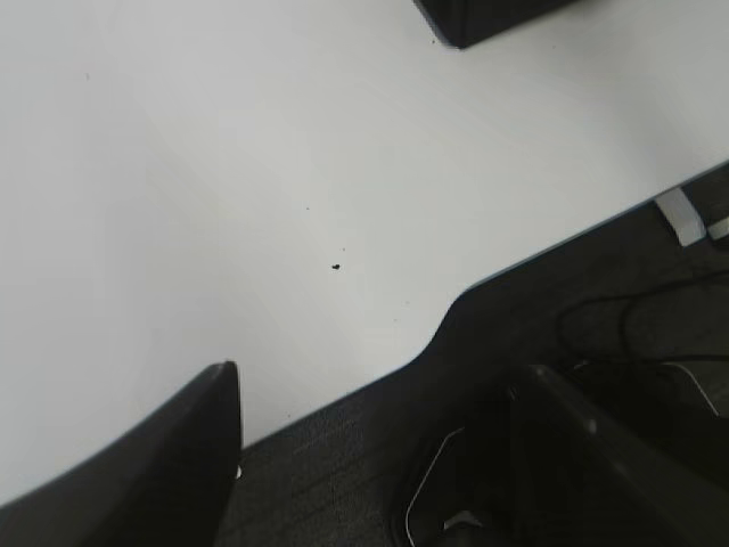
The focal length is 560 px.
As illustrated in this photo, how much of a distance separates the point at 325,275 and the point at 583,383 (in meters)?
0.888

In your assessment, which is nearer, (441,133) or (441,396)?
(441,133)

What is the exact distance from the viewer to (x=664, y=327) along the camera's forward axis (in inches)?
45.01

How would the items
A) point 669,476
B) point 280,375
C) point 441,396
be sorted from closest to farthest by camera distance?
point 669,476 < point 280,375 < point 441,396

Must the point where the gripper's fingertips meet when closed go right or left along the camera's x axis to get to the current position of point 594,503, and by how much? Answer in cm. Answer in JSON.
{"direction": "right", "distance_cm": 3.0}

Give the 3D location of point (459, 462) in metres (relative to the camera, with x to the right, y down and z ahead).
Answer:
(0.170, 0.379, 1.042)

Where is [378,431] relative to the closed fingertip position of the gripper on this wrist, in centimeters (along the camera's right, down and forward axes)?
(1.8, 29.5, 93.6)

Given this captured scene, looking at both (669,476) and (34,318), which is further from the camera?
(34,318)

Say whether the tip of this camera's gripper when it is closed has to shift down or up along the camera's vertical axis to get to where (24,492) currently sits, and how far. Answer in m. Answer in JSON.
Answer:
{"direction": "down", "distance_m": 0.098}

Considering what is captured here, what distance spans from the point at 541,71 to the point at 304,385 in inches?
11.00

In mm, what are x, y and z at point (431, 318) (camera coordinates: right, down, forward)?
(39, 38, 346)

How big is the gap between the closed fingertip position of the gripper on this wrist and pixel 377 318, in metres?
0.226

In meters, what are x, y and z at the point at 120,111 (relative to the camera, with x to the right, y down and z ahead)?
(-0.171, -0.101, 0.390)

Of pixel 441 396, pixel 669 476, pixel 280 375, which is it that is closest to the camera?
pixel 669 476

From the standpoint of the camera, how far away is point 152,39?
412 millimetres

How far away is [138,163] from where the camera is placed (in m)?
0.377

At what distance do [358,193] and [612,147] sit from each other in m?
0.179

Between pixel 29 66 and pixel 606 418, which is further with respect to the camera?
pixel 29 66

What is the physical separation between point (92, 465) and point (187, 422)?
0.015 meters

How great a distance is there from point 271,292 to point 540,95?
236 millimetres

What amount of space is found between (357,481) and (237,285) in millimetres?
787

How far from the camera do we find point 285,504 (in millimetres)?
1017

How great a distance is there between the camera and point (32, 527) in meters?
0.064

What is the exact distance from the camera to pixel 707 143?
1.285ft

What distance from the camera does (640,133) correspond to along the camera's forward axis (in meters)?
0.393

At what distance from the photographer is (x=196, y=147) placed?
1.258ft

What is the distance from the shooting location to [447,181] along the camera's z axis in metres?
0.378
